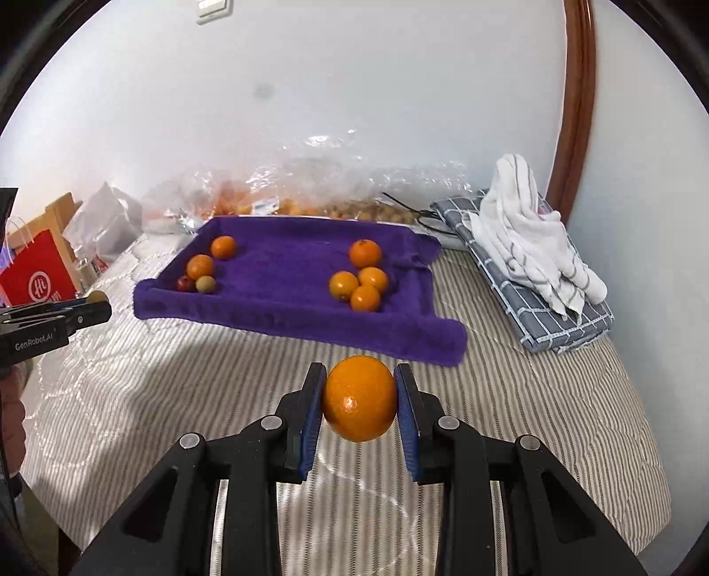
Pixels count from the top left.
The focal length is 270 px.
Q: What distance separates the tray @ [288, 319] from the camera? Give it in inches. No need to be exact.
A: about 10 inches
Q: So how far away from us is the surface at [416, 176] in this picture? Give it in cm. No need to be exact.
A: about 41 centimetres
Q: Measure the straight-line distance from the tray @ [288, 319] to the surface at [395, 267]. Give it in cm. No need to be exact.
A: about 15 centimetres
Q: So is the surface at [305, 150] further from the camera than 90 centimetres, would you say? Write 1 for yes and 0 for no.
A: 0
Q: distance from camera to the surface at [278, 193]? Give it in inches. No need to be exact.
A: about 19 inches
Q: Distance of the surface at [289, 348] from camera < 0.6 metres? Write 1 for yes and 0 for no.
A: 1
